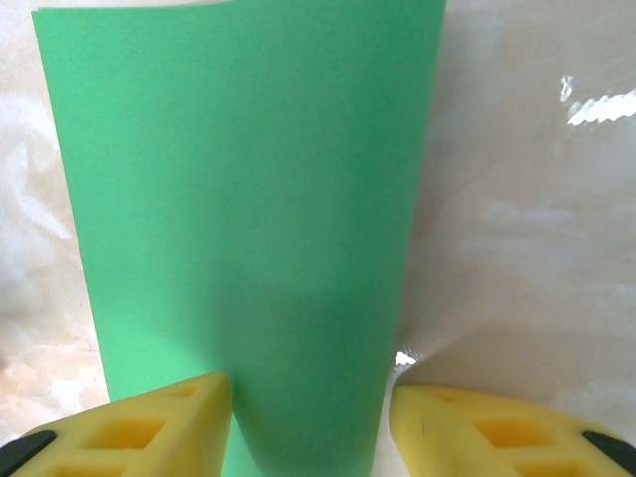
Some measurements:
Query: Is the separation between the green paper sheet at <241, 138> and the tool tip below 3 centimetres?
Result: No
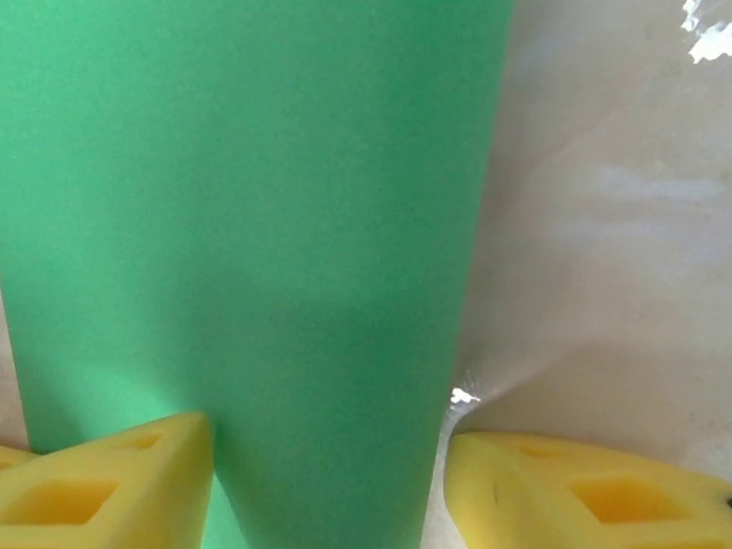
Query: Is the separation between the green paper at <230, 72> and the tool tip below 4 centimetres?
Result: No
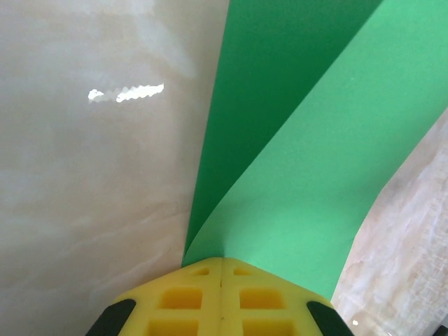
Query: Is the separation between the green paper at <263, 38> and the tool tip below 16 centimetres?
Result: Yes
